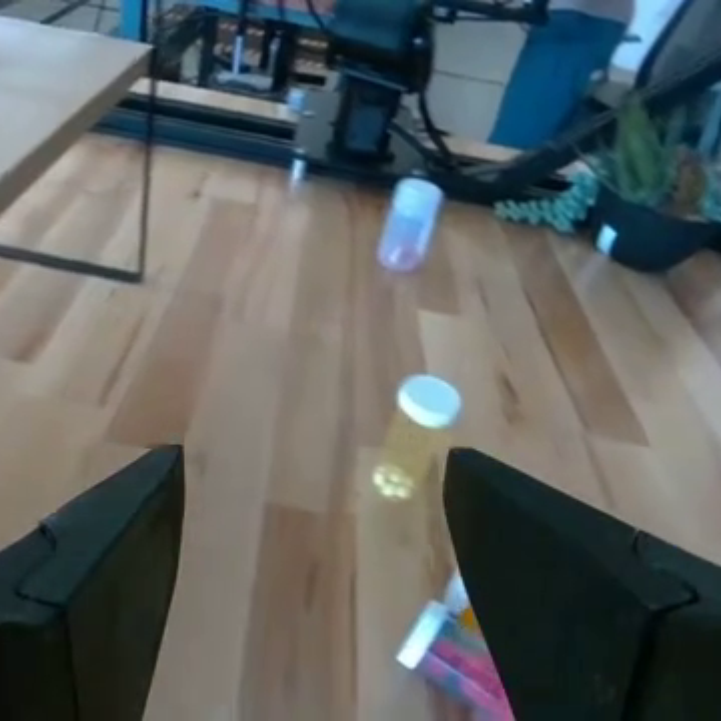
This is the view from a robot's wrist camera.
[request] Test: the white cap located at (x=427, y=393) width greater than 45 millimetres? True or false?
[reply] false
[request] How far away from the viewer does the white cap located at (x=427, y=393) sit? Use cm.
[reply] The depth is 29.0 centimetres.
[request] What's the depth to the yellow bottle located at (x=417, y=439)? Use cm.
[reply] Somewhere near 29.3 centimetres.
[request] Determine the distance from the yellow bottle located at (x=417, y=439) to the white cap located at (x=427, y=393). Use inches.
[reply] That's roughly 0.8 inches.
